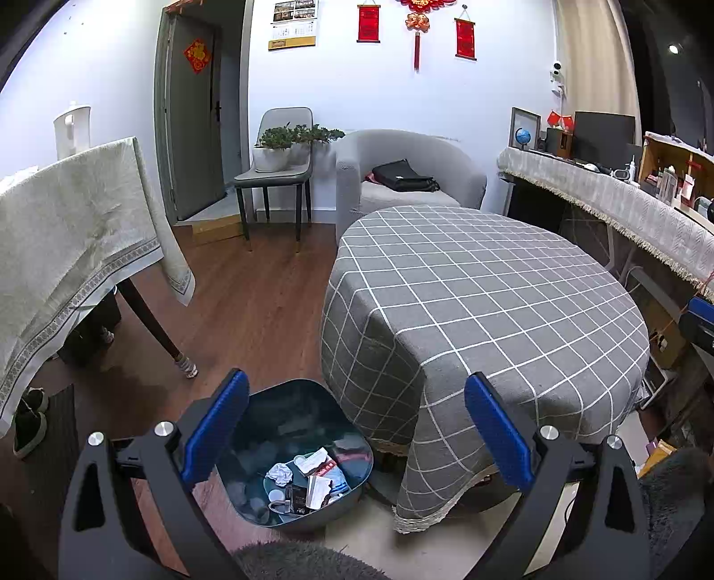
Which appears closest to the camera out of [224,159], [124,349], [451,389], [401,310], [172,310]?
[451,389]

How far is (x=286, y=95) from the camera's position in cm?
137.9

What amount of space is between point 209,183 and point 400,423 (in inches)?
111.51

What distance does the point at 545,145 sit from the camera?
1.32 meters

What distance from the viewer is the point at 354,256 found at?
32.2 centimetres

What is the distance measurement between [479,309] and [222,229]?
172.7 cm

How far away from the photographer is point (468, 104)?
133.7cm

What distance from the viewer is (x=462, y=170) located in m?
1.16

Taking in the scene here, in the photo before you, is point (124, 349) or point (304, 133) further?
point (304, 133)

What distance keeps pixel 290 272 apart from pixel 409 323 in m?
1.14

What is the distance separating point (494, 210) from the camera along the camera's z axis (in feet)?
5.42

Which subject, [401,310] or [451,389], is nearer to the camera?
[451,389]

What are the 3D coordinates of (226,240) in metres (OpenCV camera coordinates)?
(-0.836, -0.363, 1.621)

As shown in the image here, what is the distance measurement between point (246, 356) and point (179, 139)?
2115mm

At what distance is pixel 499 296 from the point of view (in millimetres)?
266

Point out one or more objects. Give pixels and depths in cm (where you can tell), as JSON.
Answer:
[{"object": "black bag", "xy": [401, 176], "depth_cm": 134.2}, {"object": "cloth-covered table", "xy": [67, 249]}, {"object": "long shelf", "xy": [625, 196]}, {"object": "round table", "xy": [491, 304], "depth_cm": 25.2}, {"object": "dark teal bin", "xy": [250, 504], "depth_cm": 42.7}]

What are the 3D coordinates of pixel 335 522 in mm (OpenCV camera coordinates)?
(-41, 479, 433)

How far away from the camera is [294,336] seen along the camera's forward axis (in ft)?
3.10
